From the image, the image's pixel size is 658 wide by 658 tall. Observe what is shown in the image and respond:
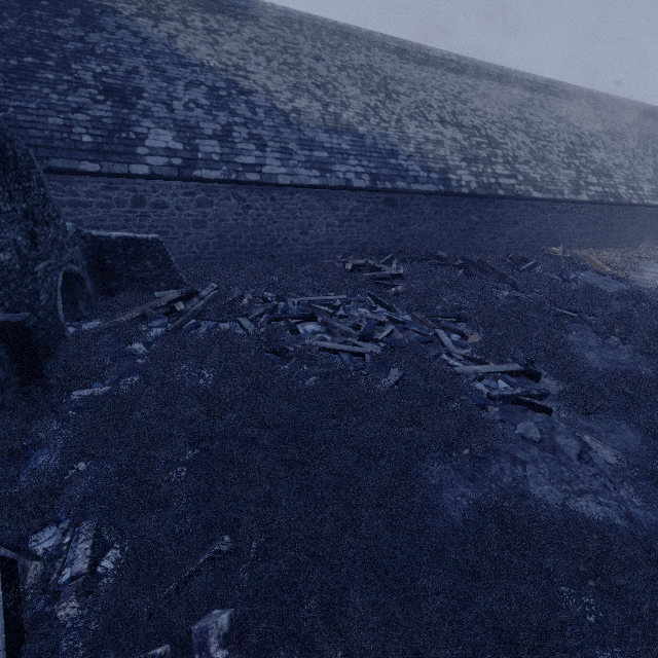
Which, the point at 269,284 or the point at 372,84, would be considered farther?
the point at 372,84

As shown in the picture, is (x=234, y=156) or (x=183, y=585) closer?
(x=183, y=585)

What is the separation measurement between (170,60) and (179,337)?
996cm

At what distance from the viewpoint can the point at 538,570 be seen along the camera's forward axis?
3090 mm

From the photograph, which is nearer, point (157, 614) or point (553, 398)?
point (157, 614)

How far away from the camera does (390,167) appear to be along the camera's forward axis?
40.5 feet

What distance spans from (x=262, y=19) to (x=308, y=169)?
7561 millimetres

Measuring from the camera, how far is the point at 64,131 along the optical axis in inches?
340

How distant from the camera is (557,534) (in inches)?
145

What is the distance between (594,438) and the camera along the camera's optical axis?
5078mm

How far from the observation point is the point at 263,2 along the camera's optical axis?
13336 millimetres

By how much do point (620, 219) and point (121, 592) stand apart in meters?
25.0

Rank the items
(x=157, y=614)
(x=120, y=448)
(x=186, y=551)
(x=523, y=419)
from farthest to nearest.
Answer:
(x=523, y=419), (x=120, y=448), (x=186, y=551), (x=157, y=614)

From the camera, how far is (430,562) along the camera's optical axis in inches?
118

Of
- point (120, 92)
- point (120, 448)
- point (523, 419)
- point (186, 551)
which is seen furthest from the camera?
point (120, 92)

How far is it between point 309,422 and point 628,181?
24.0 m

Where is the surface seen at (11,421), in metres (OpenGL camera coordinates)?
(-3.94, -1.14, -4.09)

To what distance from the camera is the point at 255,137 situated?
10.7 m

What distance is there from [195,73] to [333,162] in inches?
207

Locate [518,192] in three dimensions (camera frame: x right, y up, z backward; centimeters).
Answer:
(836, 600, -1449)

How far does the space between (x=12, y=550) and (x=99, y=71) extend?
12.3m

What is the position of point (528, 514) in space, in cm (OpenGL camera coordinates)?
(222, -206, -365)

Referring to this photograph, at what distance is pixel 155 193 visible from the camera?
9422 mm
